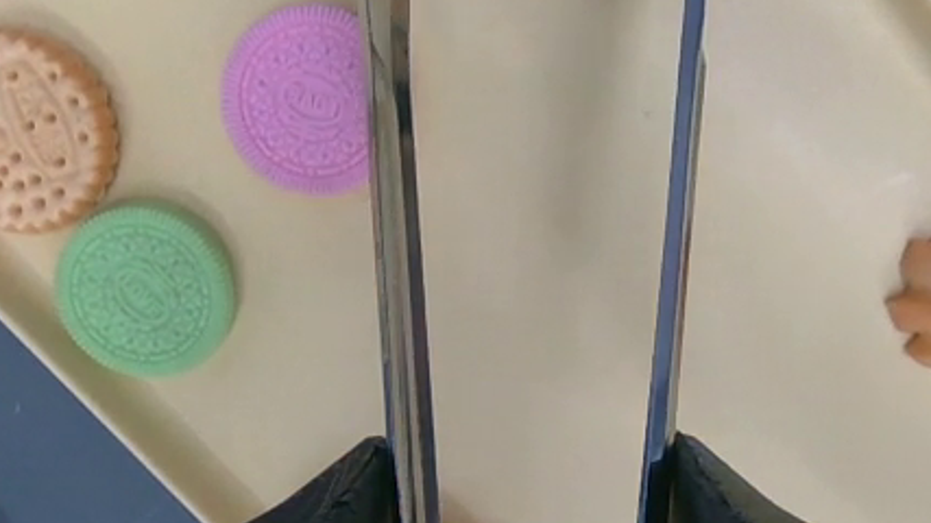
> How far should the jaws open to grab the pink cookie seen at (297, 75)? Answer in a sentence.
I'd estimate 35 mm.
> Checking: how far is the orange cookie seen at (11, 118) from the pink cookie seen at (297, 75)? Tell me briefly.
roughly 69 mm
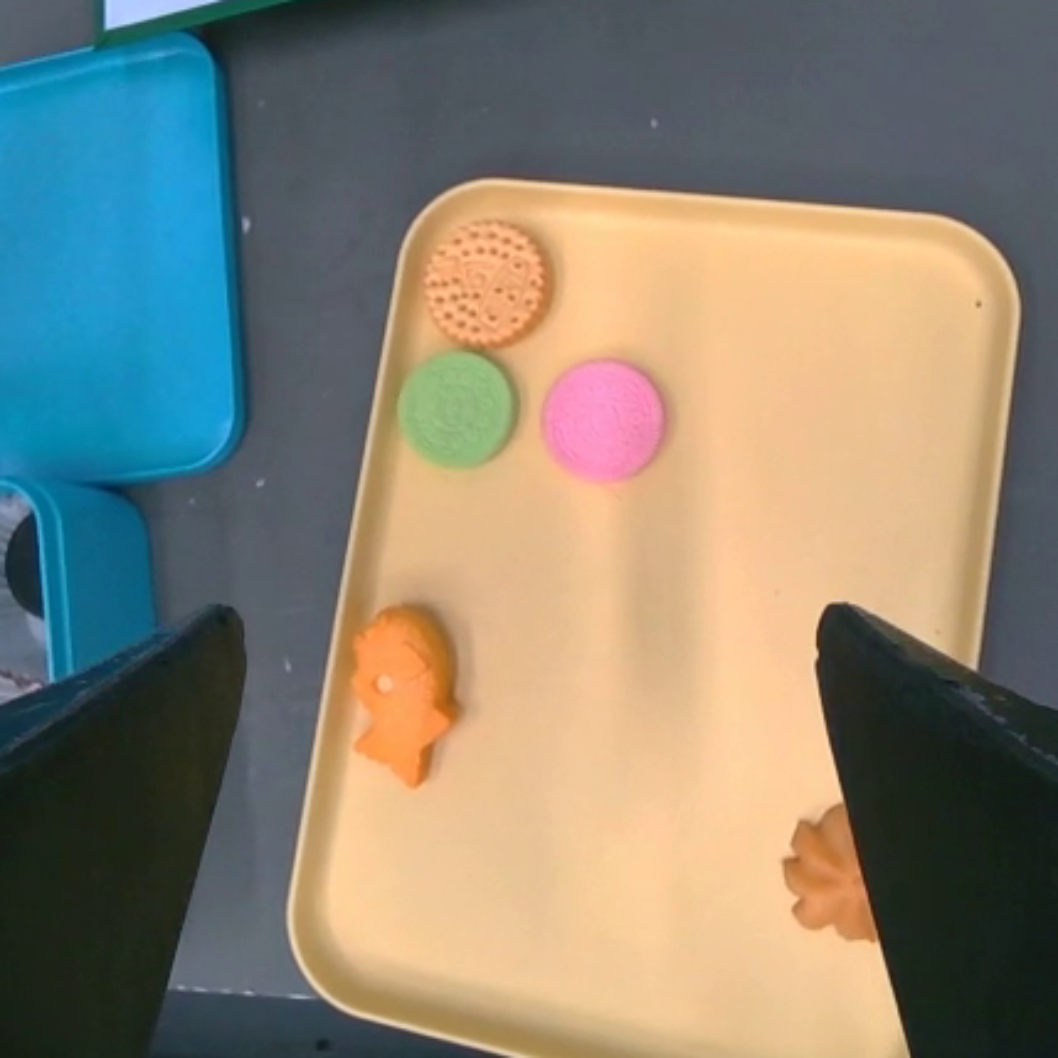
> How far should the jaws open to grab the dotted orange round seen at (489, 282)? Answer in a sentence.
I'd estimate 48 mm.
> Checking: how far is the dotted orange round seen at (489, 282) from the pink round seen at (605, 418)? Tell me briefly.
roughly 67 mm
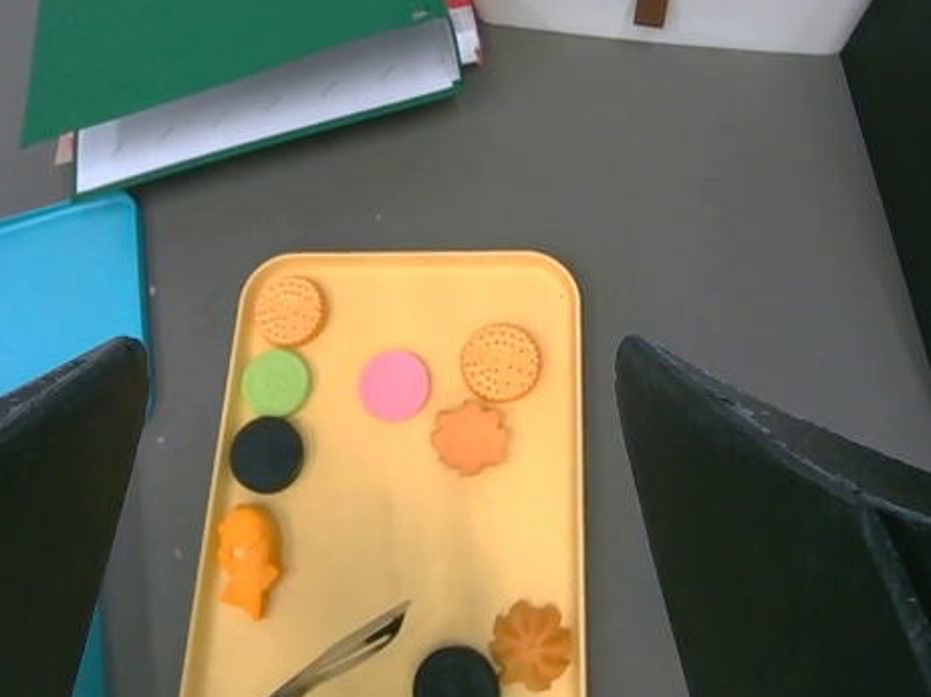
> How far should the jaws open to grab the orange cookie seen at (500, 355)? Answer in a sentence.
I'd estimate 46 mm.
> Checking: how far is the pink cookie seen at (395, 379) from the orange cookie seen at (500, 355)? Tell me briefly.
roughly 67 mm
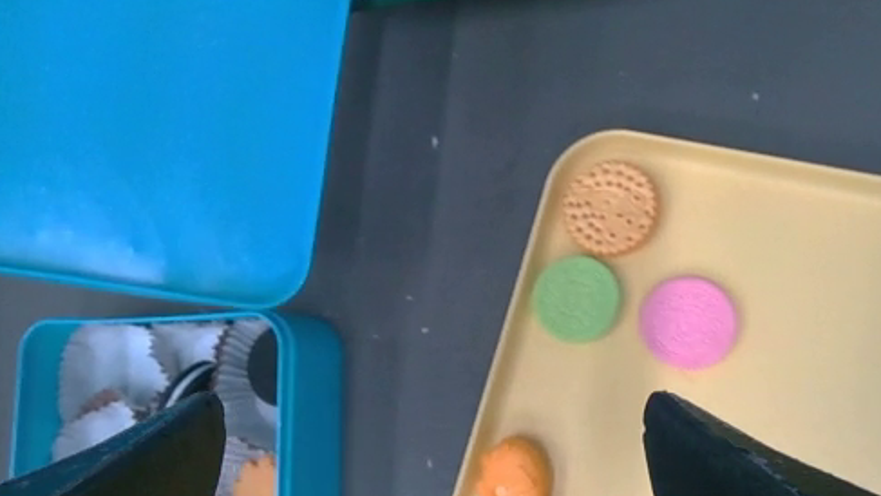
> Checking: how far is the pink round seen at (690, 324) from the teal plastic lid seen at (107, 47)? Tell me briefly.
roughly 287 mm
